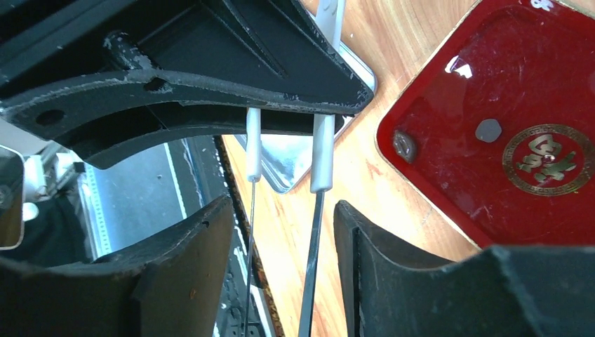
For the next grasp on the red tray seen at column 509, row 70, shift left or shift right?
Right, as far as I can tell.

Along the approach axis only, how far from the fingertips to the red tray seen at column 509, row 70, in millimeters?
About 132 mm along the axis.

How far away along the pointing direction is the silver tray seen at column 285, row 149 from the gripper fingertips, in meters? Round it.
I'd say 0.18 m.

